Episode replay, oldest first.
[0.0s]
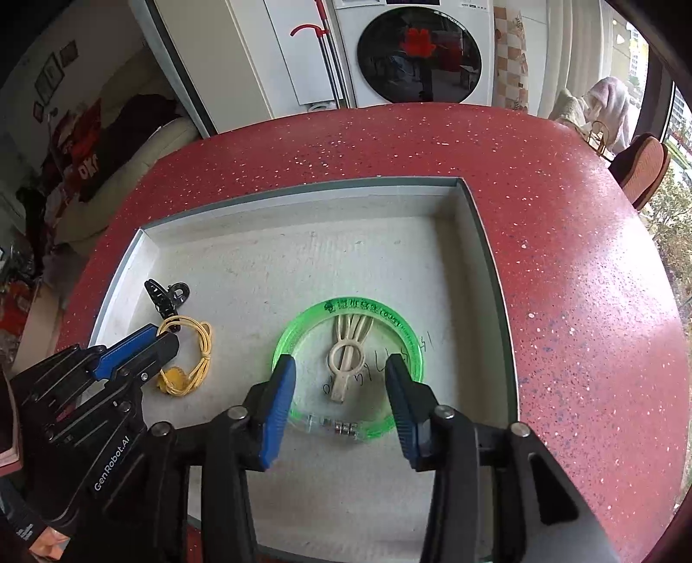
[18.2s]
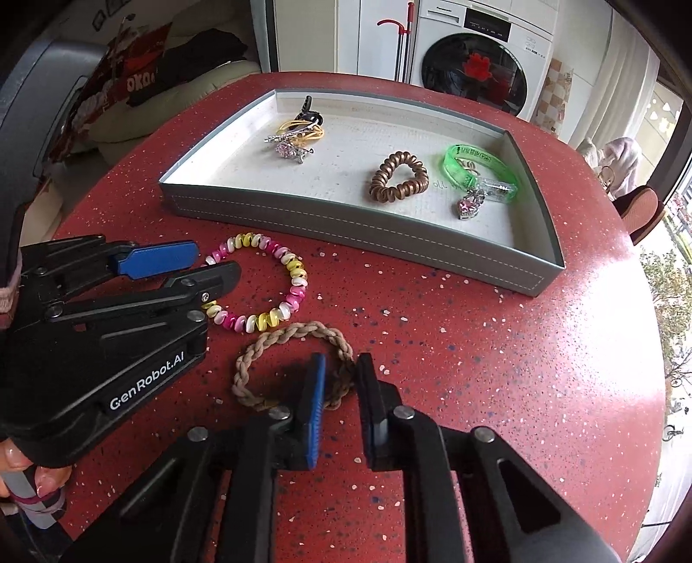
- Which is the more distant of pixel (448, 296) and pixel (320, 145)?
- pixel (320, 145)
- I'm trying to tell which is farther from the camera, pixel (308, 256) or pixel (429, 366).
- pixel (308, 256)
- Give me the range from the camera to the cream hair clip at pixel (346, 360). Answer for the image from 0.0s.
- 13.7 cm
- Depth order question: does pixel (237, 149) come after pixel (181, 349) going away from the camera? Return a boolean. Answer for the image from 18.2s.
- true
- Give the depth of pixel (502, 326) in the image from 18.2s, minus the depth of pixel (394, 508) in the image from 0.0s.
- 4.2 cm
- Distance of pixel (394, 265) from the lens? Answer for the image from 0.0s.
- 16.4 cm
